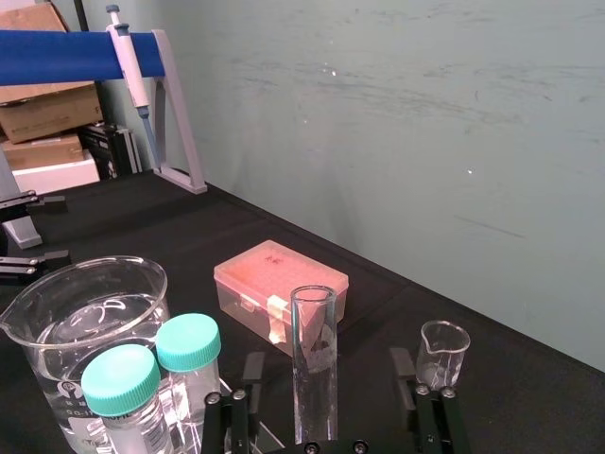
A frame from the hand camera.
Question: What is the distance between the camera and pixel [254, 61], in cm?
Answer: 93.8 cm

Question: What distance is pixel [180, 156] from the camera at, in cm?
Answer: 137.7 cm

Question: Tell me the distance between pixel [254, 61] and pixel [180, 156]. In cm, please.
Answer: 57.4 cm

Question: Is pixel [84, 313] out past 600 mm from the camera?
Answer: nope

